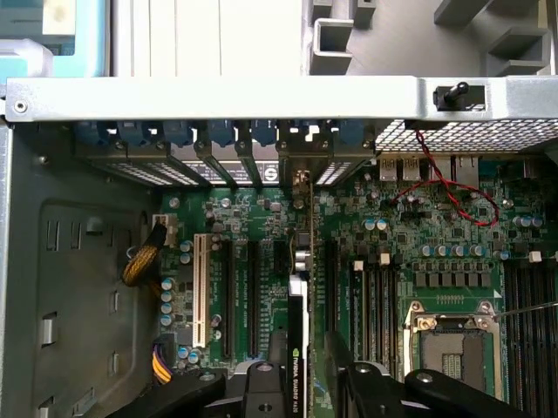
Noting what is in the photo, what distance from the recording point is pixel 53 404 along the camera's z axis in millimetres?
157

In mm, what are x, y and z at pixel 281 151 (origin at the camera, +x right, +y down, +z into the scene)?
(1, -30, 171)

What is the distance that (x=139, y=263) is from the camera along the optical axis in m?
0.207

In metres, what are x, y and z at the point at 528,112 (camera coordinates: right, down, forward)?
(0.095, -0.038, 0.128)

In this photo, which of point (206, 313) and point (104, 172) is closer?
point (104, 172)

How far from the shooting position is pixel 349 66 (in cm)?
29.7

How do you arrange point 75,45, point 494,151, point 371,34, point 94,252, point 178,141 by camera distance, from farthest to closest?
1. point 371,34
2. point 75,45
3. point 494,151
4. point 94,252
5. point 178,141

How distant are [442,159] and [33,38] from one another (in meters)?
0.343

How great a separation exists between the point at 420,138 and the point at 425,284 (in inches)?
5.70

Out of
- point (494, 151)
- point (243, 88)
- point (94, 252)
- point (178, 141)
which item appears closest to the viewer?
point (243, 88)

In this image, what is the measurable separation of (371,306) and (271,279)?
0.082 m

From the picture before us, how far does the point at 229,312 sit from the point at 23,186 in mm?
169

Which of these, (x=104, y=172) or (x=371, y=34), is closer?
(x=104, y=172)

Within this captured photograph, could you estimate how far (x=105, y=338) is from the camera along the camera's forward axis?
204 mm

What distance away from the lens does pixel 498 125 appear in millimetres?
185

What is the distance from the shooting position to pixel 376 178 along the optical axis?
0.277m

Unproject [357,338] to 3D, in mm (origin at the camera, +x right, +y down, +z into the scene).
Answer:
(62, 99, 270)

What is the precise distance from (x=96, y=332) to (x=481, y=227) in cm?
28.7

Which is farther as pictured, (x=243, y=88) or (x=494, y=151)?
(x=494, y=151)

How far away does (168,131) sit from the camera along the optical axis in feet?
0.517

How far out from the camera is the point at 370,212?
27.7cm

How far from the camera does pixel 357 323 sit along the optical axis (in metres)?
0.271

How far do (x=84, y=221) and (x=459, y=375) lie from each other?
0.289m
